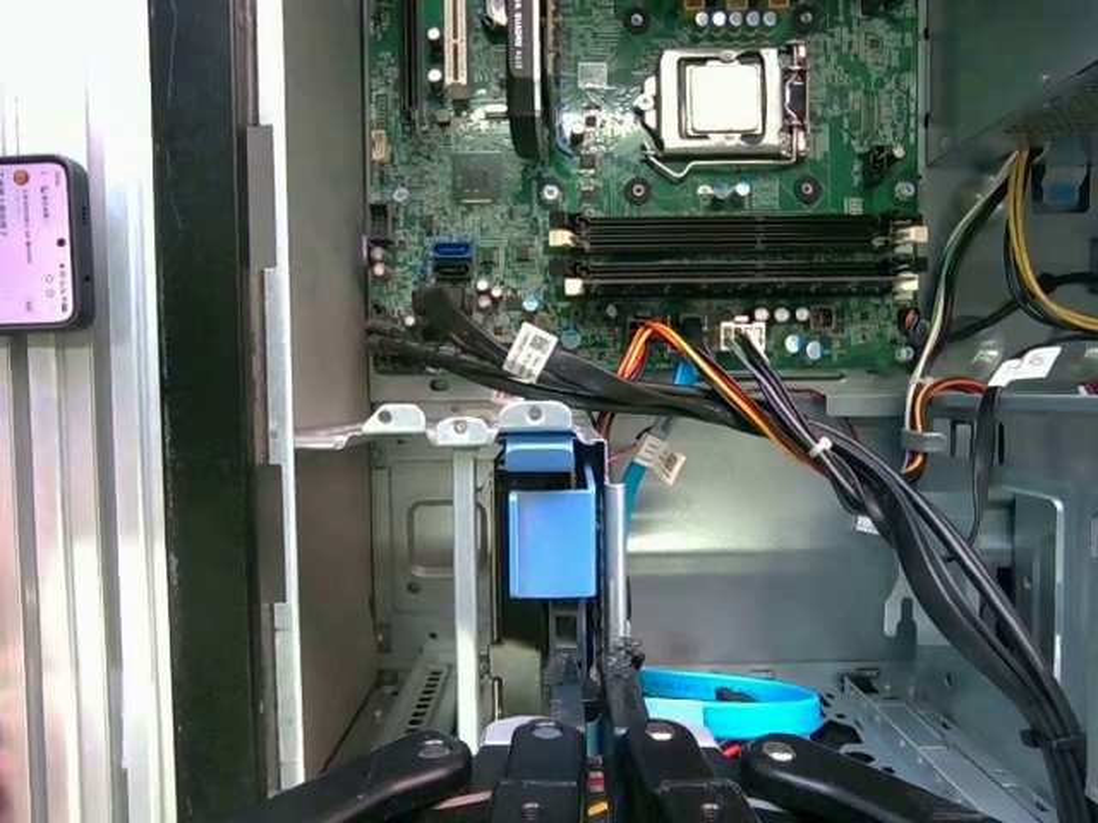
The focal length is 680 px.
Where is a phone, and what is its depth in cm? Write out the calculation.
Position in the image: (43, 240)
Edges: (47, 155), (47, 330)
Apparent size = 330 − 155 = 175 px
True size ≈ 7.9 cm
Distance from the camera = focal length × true size ÷ apparent size = 680 × 7.9 ÷ 175 = 30.7 cm
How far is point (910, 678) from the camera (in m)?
0.316
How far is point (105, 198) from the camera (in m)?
0.316
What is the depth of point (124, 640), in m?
0.327
